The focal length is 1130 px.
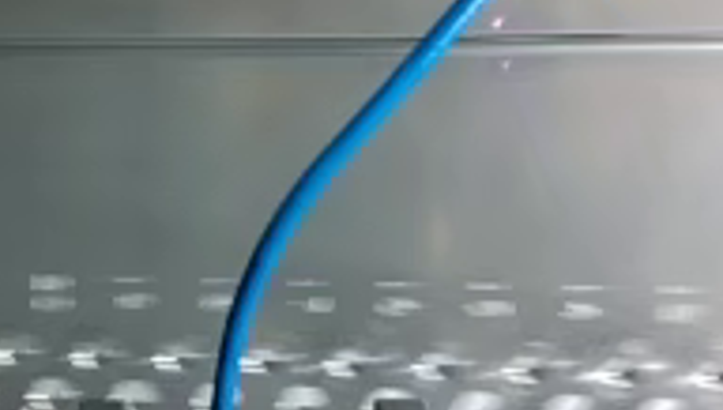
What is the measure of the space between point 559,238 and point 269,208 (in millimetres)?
63

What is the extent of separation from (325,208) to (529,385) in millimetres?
60

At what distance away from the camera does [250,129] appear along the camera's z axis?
0.817 feet

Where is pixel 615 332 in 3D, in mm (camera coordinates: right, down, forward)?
(55, 28, 254)

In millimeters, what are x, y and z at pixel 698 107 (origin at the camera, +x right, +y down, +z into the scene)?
(68, -19, 247)

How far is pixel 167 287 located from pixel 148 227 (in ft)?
0.05

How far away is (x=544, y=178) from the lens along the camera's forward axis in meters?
0.25

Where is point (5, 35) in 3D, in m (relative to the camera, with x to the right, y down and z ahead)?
(-0.078, -0.037, 0.248)

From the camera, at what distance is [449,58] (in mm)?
246

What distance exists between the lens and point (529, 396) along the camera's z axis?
0.26 meters

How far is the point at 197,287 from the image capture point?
254 millimetres

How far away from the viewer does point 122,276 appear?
254 mm

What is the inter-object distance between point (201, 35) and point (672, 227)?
0.11 metres

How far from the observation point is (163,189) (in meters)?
0.25

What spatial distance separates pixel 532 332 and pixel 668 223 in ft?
0.12

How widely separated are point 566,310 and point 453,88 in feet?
0.18

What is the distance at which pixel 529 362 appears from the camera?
0.26 meters

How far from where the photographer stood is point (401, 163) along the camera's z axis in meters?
0.25
